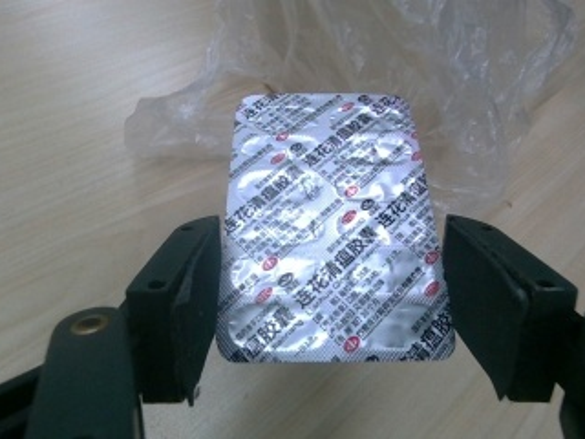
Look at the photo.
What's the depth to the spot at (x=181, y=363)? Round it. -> Its depth is about 7 centimetres.
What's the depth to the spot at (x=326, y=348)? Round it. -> Its depth is about 9 centimetres.
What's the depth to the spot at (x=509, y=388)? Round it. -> Its depth is about 7 centimetres.
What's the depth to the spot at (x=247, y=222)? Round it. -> Its depth is about 10 centimetres.
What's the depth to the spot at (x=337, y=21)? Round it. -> Its depth is about 15 centimetres.
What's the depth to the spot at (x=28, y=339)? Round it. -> Its depth is about 16 centimetres.
